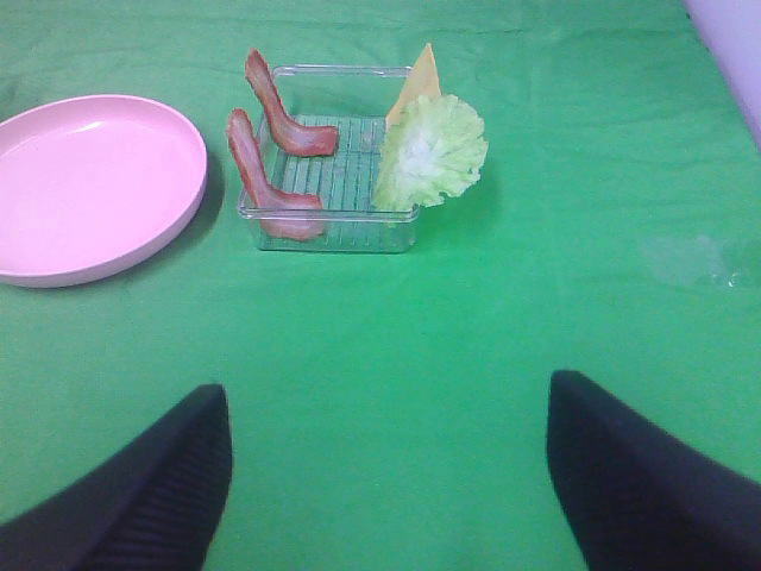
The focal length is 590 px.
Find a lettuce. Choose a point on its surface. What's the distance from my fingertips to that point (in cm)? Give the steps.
Where the fingertips would meet: pixel (381, 417), depth ≈ 12.0 cm
Lettuce: pixel (432, 152), depth ≈ 44.6 cm
Forward = object depth - fingertip depth = 44.6 - 12.0 = 32.6 cm
Right of the fingertips ≈ 3.9 cm
Down from the fingertips ≈ -11.4 cm
Total distance = √(forward² + right² + down²) = √(32.6² + 3.9² + (-11.4)²) = 34.8 cm
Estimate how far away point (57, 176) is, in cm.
50.1
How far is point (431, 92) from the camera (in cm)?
48.6
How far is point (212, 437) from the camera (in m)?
0.106
